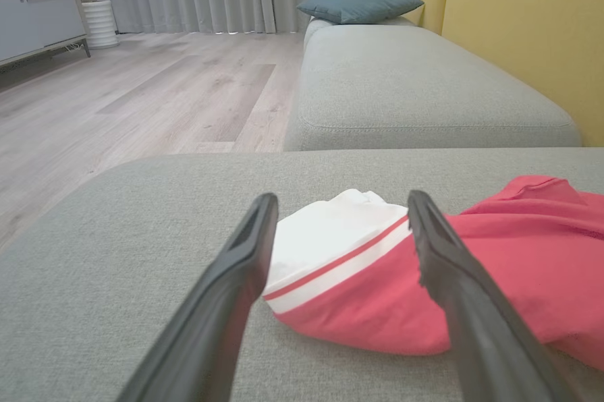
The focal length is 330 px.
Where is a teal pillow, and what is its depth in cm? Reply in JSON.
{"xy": [366, 5], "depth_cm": 153.4}
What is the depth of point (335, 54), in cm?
93.0
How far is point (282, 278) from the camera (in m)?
0.194
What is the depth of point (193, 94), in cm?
173.4
